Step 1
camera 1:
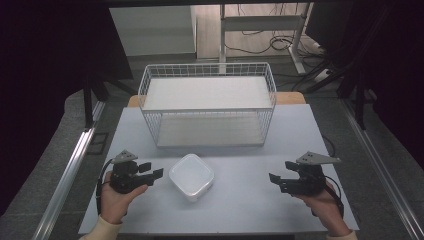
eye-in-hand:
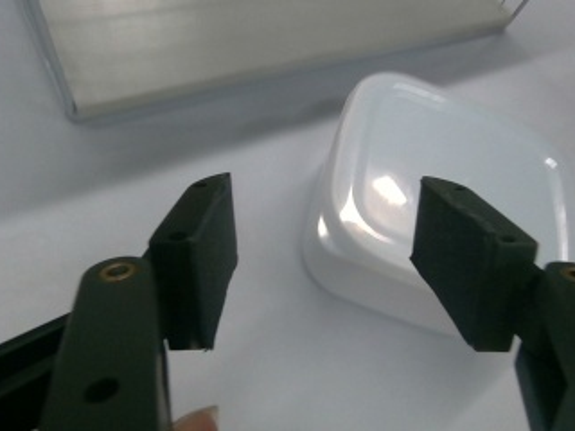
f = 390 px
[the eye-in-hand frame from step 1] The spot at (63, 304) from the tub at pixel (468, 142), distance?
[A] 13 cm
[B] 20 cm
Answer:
B
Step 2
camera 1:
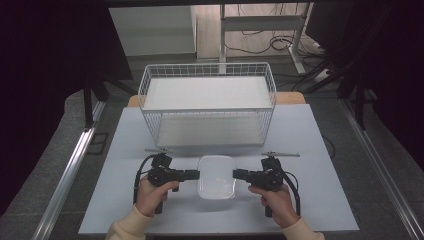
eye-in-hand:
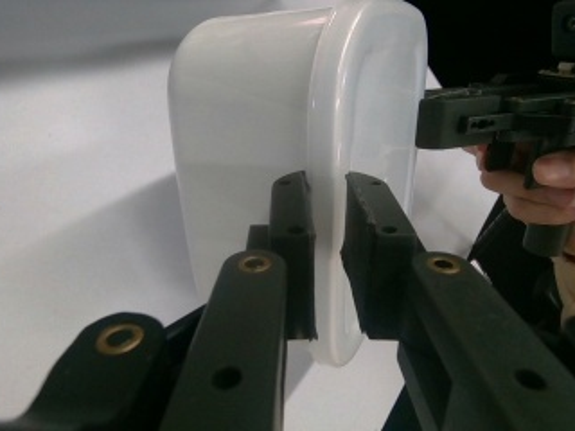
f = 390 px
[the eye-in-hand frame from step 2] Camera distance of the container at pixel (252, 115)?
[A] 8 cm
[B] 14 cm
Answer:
B
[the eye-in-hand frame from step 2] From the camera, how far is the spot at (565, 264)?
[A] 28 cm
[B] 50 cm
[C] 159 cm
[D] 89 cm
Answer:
A
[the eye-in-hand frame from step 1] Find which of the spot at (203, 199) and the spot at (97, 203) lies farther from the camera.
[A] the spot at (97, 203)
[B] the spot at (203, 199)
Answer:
A
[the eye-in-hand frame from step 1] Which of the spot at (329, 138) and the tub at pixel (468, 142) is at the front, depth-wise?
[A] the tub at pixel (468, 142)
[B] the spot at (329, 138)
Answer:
A
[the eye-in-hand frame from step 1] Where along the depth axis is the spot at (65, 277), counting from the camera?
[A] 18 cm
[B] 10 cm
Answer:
A
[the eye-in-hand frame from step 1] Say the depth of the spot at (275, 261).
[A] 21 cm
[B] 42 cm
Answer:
A
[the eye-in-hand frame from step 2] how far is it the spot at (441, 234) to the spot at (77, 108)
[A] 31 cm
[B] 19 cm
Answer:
A
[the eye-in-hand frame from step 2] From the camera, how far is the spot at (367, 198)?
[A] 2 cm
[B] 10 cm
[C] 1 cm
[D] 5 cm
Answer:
B
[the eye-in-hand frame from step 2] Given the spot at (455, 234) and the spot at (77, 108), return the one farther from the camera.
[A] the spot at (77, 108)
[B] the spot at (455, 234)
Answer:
B
